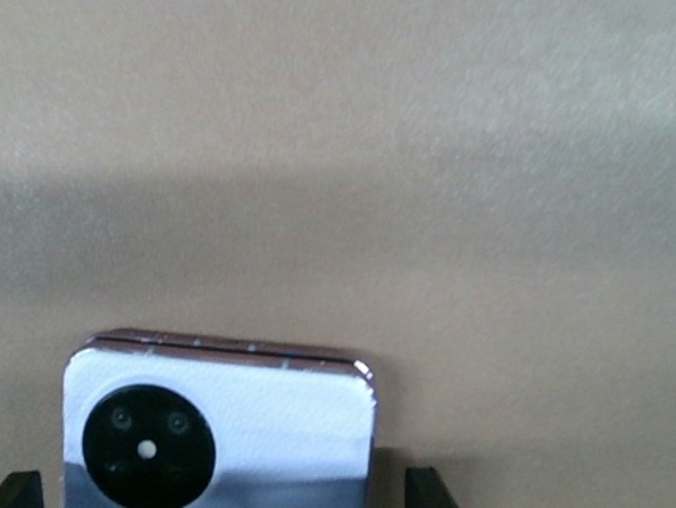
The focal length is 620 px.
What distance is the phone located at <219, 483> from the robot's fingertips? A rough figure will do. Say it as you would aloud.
Three centimetres
